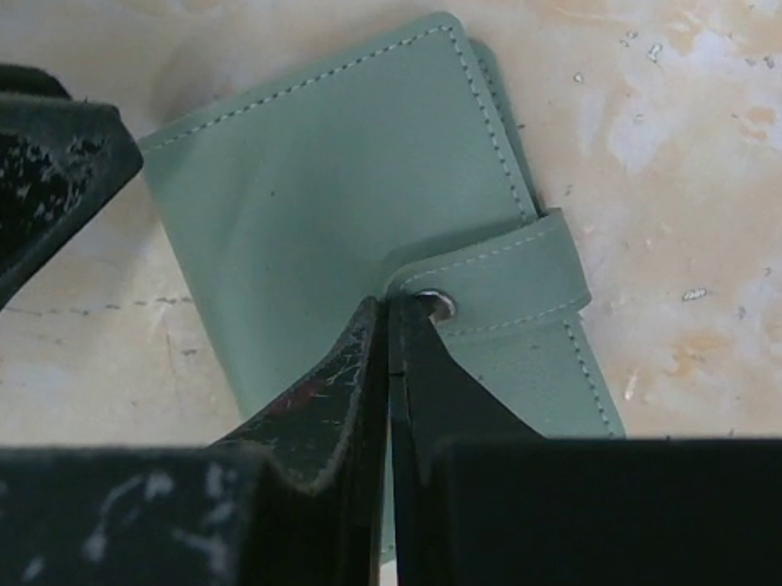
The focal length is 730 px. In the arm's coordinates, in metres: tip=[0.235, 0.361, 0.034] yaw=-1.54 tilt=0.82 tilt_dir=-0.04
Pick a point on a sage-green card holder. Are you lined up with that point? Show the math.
Sage-green card holder: at (340, 185)
Spot straight below the gripper: (387, 294)
Error right in the picture ≈ -0.011 m
Error up in the picture ≈ 0.026 m
Picture right, in the arm's axes = (cos(yaw), sin(yaw)) = (cos(-1.54), sin(-1.54)) = (0.031, -1.000)
Picture up, in the arm's axes = (-sin(yaw), cos(yaw)) = (1.000, 0.031)
Move = error right × picture right + error up × picture up = -0.011 × (0.031, -1.000) + 0.026 × (1.000, 0.031) = (0.026, 0.012) m
Goal = tip + move = (0.235, 0.361) + (0.026, 0.012) = (0.261, 0.373) m
Length of the move = √(0.026² + 0.012²) = 0.029 m
Lined up (within 0.02 m)? 0.029 ≥ 0.02, so no
